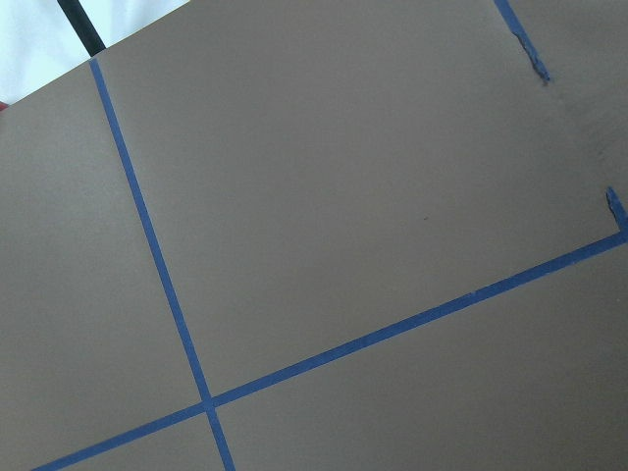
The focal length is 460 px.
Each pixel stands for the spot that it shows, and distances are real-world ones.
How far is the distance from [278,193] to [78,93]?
0.869 ft

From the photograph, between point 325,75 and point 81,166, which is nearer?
point 325,75

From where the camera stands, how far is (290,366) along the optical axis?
1.389 feet

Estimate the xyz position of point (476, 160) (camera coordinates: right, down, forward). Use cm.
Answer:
(14.3, -6.9, 40.5)

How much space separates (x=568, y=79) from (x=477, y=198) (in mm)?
128

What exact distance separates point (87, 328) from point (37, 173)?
18.5 cm

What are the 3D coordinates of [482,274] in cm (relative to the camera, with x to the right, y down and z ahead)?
(14.5, 3.1, 39.4)

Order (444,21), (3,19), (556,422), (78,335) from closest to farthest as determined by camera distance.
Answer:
(556,422), (444,21), (78,335), (3,19)

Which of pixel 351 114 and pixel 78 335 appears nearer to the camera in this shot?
pixel 351 114

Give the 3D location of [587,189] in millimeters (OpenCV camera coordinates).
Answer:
(229, -40, 382)

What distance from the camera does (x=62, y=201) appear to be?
1.635 feet

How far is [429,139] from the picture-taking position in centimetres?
41.6

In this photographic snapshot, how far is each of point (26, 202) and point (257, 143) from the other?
276 millimetres

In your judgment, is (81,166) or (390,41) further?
(81,166)

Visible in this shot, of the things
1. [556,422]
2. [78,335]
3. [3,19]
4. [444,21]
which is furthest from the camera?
[3,19]

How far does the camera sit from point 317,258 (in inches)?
16.85

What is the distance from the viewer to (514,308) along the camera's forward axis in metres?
0.385

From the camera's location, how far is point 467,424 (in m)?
0.385

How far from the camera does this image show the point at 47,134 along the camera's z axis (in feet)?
1.678

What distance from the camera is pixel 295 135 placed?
445 millimetres

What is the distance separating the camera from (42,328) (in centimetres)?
48.7

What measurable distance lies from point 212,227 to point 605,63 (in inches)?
15.09

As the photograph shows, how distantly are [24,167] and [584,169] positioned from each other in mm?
571
